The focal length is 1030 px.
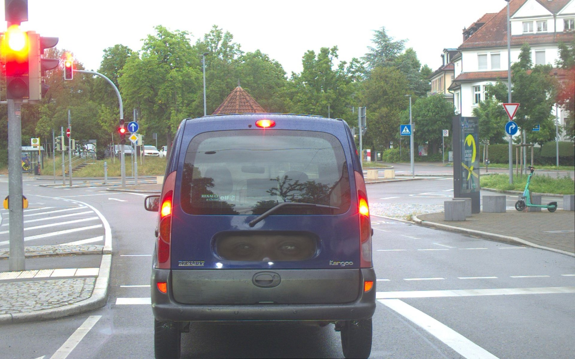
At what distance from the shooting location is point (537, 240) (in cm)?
1806

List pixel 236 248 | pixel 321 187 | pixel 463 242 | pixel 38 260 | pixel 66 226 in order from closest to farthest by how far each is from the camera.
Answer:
pixel 236 248 → pixel 321 187 → pixel 38 260 → pixel 463 242 → pixel 66 226

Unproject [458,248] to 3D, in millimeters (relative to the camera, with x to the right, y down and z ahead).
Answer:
(2949, 1232, 17461)

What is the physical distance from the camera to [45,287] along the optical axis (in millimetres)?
11454

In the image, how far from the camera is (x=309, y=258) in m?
7.05

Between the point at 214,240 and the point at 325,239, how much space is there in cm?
76

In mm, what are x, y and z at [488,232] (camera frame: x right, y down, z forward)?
(3913, 1088, 19754)

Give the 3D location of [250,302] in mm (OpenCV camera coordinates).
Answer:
(-241, 861, 6993)

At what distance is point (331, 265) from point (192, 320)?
1025 millimetres

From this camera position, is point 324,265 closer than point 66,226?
Yes

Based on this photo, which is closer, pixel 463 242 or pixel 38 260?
pixel 38 260

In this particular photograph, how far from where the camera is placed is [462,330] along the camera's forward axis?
9219 mm

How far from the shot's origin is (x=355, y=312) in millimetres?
7188

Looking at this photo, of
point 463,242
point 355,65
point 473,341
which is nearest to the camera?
point 473,341

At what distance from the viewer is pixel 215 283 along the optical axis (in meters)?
6.96

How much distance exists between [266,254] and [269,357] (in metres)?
0.85

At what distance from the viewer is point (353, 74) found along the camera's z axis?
77786mm

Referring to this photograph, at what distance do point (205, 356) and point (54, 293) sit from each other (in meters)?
3.83

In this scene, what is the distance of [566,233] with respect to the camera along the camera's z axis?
62.1 ft

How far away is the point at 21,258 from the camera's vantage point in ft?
52.1

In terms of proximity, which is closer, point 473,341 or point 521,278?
point 473,341

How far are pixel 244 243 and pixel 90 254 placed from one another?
944 cm

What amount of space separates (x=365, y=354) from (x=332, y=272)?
0.76 m
